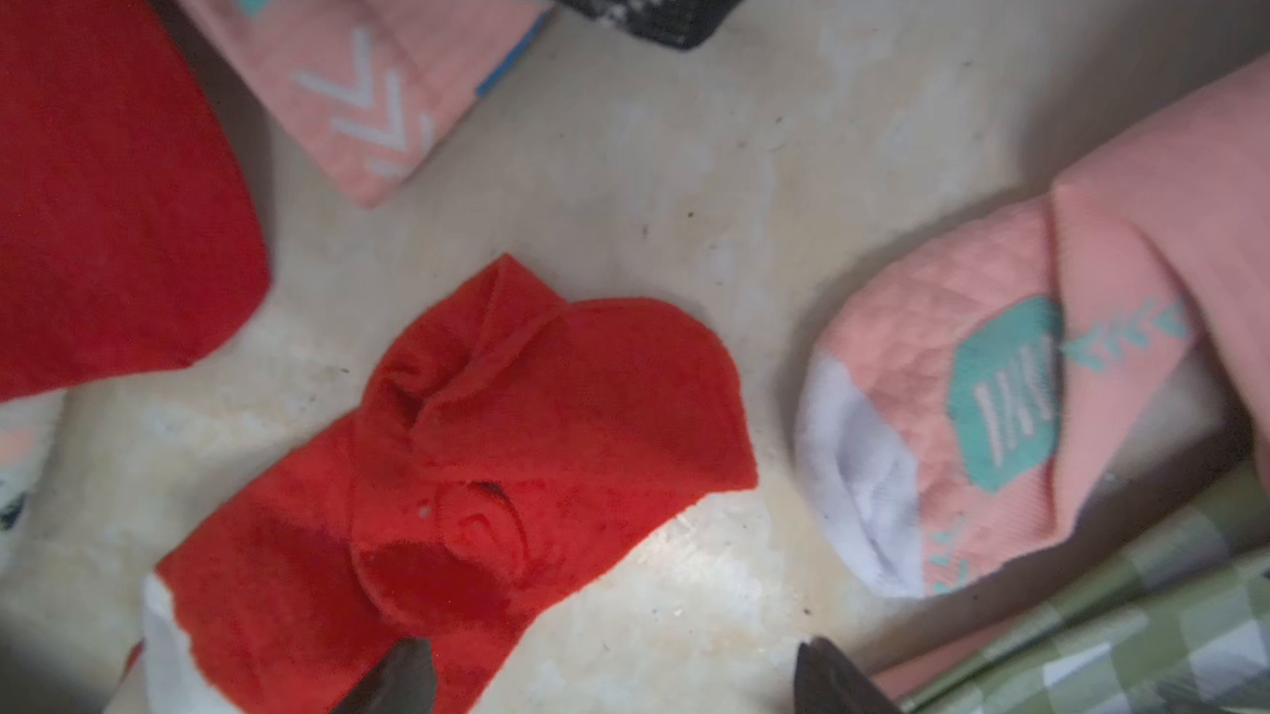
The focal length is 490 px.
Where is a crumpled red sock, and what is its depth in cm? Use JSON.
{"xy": [488, 458], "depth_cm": 12.2}
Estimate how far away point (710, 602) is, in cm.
15.2
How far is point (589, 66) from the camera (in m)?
0.112
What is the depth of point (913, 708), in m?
0.149
